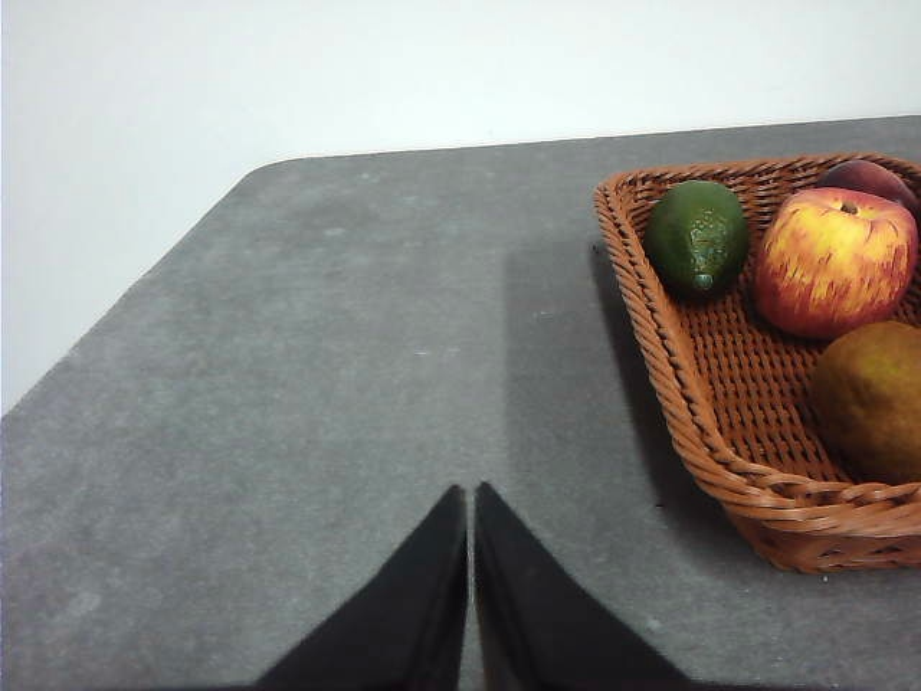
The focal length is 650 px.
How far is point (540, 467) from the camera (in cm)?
29.1
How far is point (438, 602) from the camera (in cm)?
8.5
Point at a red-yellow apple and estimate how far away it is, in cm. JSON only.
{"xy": [836, 259], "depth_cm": 29.5}
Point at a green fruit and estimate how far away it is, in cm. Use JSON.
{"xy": [695, 241], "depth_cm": 34.7}
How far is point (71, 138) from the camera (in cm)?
71.4
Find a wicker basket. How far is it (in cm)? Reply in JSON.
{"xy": [730, 377], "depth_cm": 31.6}
